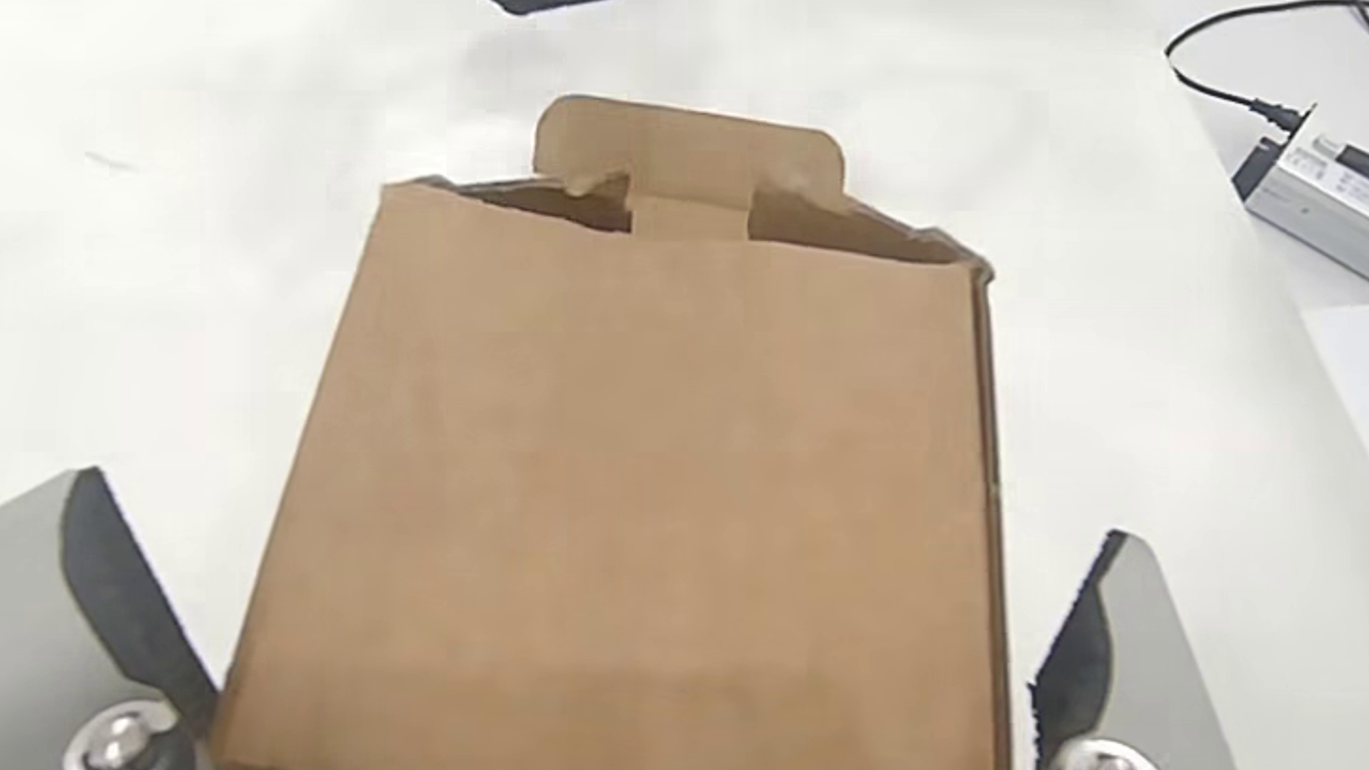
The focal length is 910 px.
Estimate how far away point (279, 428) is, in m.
0.198
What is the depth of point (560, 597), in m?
0.096
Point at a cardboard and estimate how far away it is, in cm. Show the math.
Location: (633, 561)
Endpoints: (299, 445), (997, 543)
Size in pixels = √((997 - 299)² + (543 - 445)²) = 705 px
Actual size ≈ 8.3 cm
Distance from the camera = focal length · actual size / size in pixels = 910 · 8.3 / 705 = 10.7 cm
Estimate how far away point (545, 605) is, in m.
0.096
